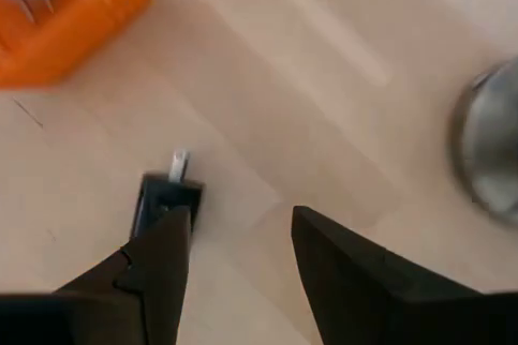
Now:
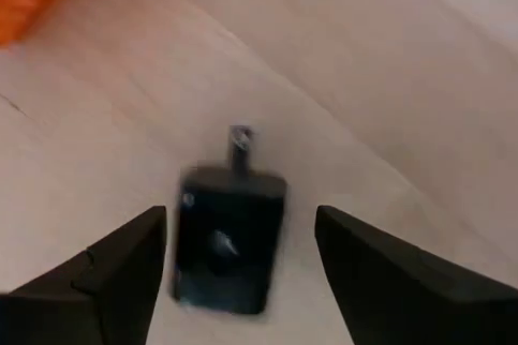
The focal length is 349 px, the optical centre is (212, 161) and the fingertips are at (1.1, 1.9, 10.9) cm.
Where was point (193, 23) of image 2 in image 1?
[157, 83]
